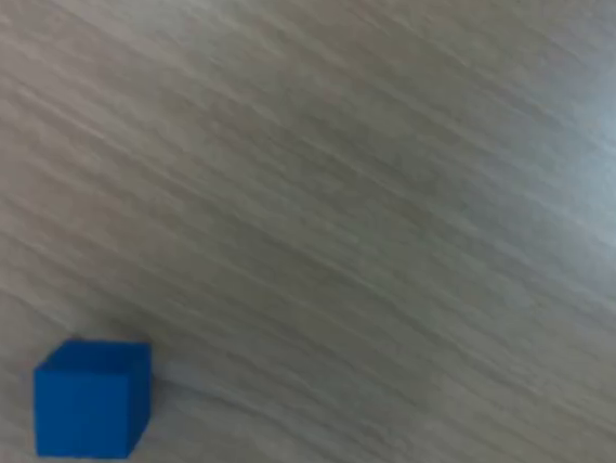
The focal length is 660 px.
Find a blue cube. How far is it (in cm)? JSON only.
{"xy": [92, 393], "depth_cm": 18.0}
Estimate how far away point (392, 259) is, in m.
0.204
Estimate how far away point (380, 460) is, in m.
0.217
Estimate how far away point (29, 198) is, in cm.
19.4
